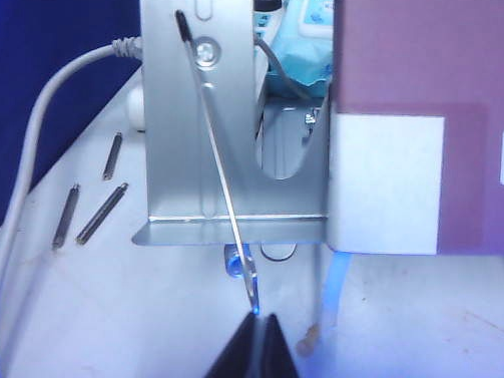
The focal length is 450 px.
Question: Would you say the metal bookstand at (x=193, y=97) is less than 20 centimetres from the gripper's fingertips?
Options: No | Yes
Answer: Yes

